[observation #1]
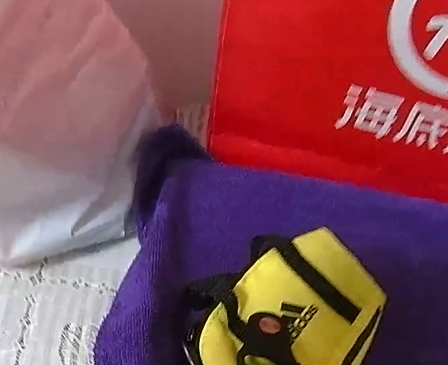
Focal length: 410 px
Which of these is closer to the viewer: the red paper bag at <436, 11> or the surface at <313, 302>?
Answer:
red paper bag at <436, 11>
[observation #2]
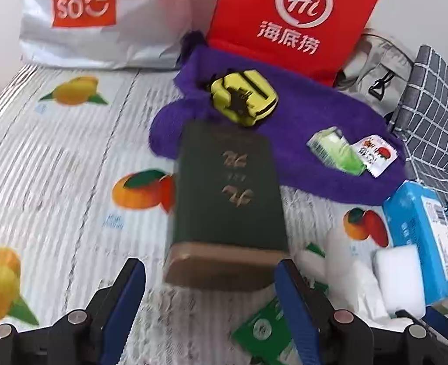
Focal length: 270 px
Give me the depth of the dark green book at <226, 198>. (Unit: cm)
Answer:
17.7
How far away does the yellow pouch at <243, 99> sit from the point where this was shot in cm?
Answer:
29.5
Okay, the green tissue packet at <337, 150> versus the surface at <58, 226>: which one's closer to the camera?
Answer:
surface at <58, 226>
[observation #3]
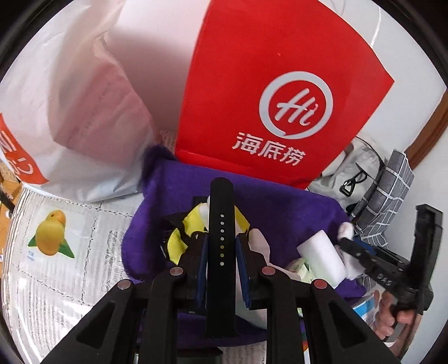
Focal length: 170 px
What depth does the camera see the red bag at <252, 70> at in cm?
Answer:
12.1
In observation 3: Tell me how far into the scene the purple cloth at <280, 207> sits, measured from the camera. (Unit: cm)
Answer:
25.8
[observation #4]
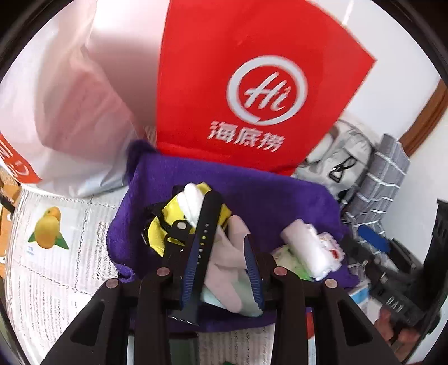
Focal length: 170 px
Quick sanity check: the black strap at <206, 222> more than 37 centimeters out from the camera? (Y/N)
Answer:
N
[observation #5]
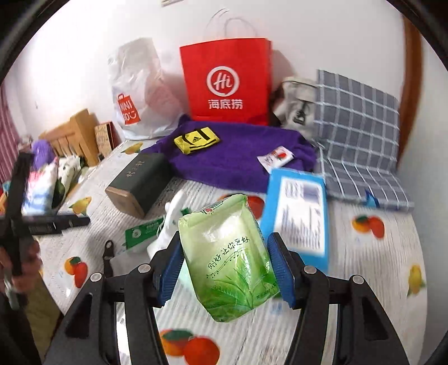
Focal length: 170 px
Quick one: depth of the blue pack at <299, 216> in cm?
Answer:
19.9
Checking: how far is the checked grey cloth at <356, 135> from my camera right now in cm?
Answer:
30.6
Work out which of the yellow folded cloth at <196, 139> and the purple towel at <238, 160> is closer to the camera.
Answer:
purple towel
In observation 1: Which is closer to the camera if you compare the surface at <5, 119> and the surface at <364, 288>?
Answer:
surface at <5, 119>
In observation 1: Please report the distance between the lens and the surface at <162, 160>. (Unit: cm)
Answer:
23.1
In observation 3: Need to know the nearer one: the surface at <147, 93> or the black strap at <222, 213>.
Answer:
black strap at <222, 213>
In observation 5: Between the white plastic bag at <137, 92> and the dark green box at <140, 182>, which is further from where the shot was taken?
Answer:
white plastic bag
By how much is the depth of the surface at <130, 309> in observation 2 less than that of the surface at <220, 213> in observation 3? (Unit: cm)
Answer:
4.6
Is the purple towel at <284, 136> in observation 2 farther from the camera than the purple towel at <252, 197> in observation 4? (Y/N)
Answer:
Y
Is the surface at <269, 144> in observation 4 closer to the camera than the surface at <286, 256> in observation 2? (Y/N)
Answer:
N
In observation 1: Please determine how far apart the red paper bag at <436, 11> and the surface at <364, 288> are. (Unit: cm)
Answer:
14.8
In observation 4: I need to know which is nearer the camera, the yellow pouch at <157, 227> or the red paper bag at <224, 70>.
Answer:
red paper bag
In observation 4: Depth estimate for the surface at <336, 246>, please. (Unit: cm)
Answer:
22.3
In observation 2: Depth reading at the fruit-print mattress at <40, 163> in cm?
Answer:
21.4
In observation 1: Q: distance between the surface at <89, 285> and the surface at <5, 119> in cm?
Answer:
11.7
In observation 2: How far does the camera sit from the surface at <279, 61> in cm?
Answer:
38.9
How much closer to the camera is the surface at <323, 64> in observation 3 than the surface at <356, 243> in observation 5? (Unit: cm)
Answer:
11.1
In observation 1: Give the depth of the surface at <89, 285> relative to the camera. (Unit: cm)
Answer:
21.9
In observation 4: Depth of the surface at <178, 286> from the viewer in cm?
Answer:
7.3
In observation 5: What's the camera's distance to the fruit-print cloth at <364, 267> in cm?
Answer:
18.5
